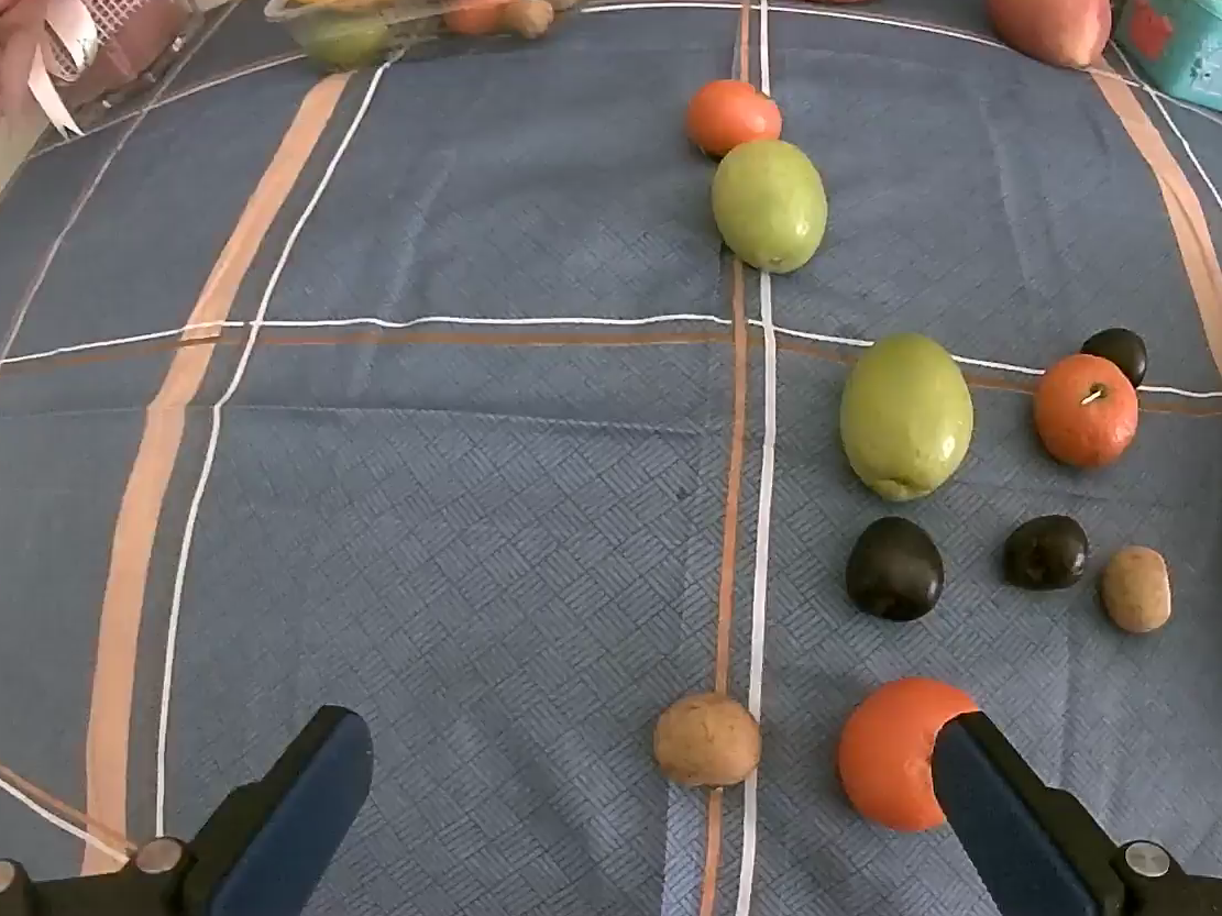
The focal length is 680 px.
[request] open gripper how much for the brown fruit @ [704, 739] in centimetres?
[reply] about 2.7 cm
